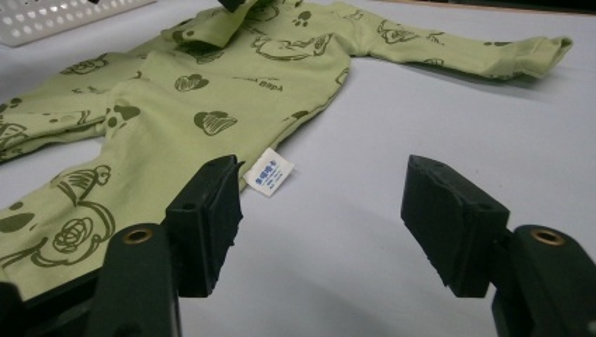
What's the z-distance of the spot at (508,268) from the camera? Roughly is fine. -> 65 mm
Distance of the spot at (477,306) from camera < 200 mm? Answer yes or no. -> Yes
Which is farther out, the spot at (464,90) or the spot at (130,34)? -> The spot at (130,34)
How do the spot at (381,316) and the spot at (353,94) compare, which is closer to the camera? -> The spot at (381,316)
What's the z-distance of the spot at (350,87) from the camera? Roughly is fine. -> 256 mm
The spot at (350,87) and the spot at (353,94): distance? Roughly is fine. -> 12 mm
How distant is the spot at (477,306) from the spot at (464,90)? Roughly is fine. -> 181 mm
